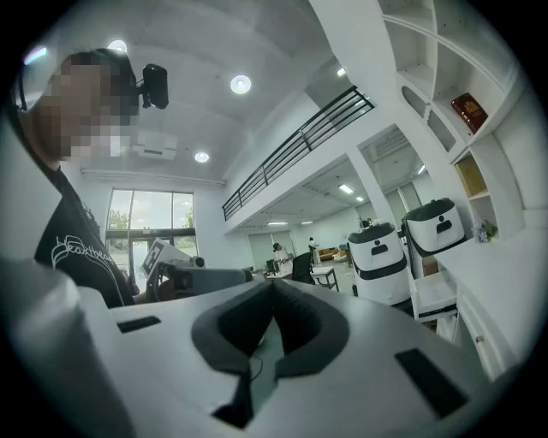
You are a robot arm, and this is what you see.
Along the viewing direction, how far away is the spot at pixel [185, 204]?
A: 4.95 m
B: 2.18 m
C: 3.29 m
A
What's the camera depth reading for the spot at pixel [212, 301]?
A: 0.06 m
B: 0.11 m
A
Is the gap between the camera and the spot at pixel [300, 126] smaller than 5 m?
A: Yes
B: No
A
In this picture, how far from the camera is the spot at pixel [276, 265]?
A: 5.47 m
B: 3.16 m
A
Can you tell me which is farther away, the spot at pixel [297, 99] or the spot at pixel [321, 138]?
A: the spot at pixel [297, 99]
B: the spot at pixel [321, 138]
A
How far into the scene is the spot at pixel [197, 117], counting from the camera?
A: 2.91 m
B: 1.37 m
A
